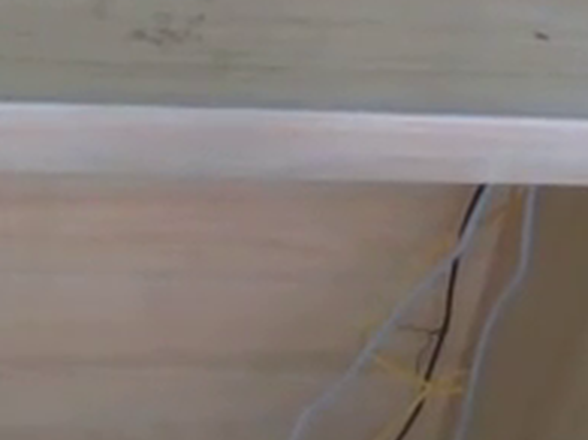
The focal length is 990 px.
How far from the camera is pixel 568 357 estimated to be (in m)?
0.735

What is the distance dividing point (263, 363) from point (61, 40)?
72.7cm

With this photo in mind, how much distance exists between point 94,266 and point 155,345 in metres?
0.108

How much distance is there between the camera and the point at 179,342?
0.899m

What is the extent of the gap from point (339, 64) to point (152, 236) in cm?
60.7

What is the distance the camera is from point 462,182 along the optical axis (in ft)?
0.724

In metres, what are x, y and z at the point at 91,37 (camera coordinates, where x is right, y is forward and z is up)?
(-0.047, 0.222, 0.042)

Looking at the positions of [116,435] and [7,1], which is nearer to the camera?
[7,1]

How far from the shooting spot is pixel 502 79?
0.739 feet

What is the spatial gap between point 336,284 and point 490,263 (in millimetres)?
136

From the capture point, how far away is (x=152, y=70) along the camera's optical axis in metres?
0.215

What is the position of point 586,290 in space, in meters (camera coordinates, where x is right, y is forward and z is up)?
(0.209, 0.705, -0.051)

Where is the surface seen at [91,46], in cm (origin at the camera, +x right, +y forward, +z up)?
(-4.6, 22.0, 3.9)

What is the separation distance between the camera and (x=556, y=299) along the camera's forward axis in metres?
0.751

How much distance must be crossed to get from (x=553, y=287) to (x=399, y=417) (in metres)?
0.288

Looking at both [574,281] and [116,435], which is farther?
[116,435]

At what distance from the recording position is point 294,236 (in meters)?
0.828

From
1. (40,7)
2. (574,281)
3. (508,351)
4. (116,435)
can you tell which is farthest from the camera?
(116,435)

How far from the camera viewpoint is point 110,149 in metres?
0.207

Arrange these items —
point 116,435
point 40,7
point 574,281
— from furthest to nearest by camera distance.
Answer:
point 116,435, point 574,281, point 40,7

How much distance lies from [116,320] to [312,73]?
26.90 inches

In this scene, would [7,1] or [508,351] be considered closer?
[7,1]

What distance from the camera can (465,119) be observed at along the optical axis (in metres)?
0.213
